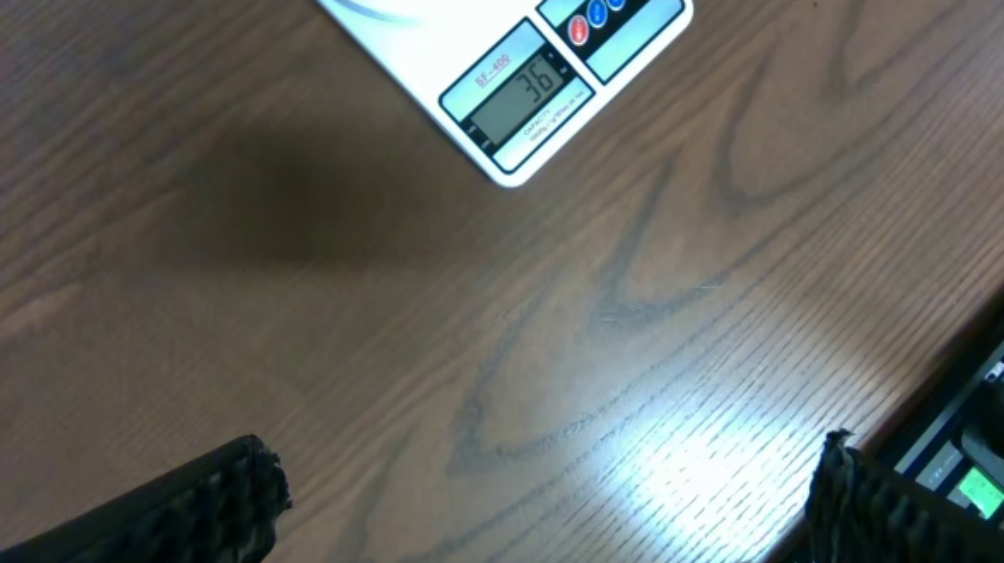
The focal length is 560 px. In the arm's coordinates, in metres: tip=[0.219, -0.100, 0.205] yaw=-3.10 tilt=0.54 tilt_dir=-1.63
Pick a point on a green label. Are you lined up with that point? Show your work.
Green label: at (977, 487)
Where the gripper would land: (526, 374)
Error right in the picture ≈ 0.252 m
Error up in the picture ≈ -0.061 m
Picture right, in the arm's axes = (cos(yaw), sin(yaw)) = (cos(-3.10), sin(-3.10)) = (-0.999, -0.042)
Picture up, in the arm's axes = (-sin(yaw), cos(yaw)) = (0.042, -0.999)
Move = error right × picture right + error up × picture up = 0.252 × (-0.999, -0.042) + (-0.061) × (0.042, -0.999) = (-0.254, 0.050) m
Goal = tip + move = (0.219, -0.100) + (-0.254, 0.050) = (-0.035, -0.050) m
Length of the move = √((-0.254)² + 0.050²) = 0.259 m
Lined up (within 0.02 m)? 0.259 ≥ 0.02, so no
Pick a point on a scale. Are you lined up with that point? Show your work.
Scale: at (514, 50)
Where the gripper would land: (526, 374)
Error right in the picture ≈ -0.009 m
Error up in the picture ≈ 0.175 m
Picture right, in the arm's axes = (cos(yaw), sin(yaw)) = (cos(-3.10), sin(-3.10)) = (-0.999, -0.042)
Picture up, in the arm's axes = (-sin(yaw), cos(yaw)) = (0.042, -0.999)
Move = error right × picture right + error up × picture up = -0.009 × (-0.999, -0.042) + 0.175 × (0.042, -0.999) = (0.016, -0.174) m
Goal = tip + move = (0.219, -0.100) + (0.016, -0.174) = (0.235, -0.274) m
Length of the move = √(0.016² + (-0.174)²) = 0.175 m
Lined up (within 0.02 m)? 0.175 ≥ 0.02, so no
